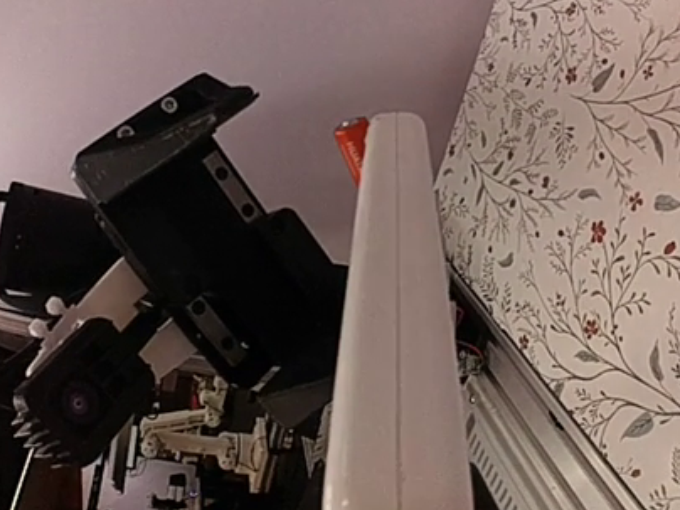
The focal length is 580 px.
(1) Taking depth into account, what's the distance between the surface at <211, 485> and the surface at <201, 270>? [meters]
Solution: 4.354 meters
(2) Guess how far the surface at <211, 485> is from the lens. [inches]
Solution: 161.4 inches
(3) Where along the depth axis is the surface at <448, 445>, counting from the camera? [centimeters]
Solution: 6.3 centimeters
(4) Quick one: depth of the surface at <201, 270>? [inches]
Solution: 9.0 inches
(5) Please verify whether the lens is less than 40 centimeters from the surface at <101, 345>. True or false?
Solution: true
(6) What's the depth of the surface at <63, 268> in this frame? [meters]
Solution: 0.264 meters
